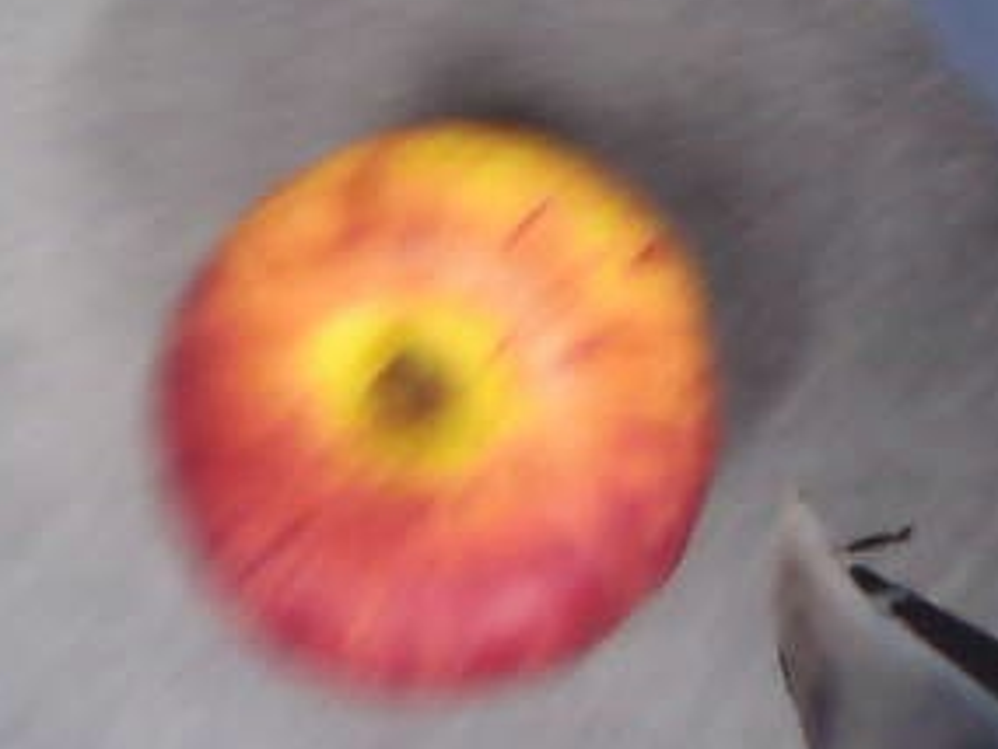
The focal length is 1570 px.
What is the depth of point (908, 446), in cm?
24.1
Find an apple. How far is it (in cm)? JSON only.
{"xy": [442, 411], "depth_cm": 18.4}
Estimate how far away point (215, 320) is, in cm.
19.0
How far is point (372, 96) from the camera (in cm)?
24.8
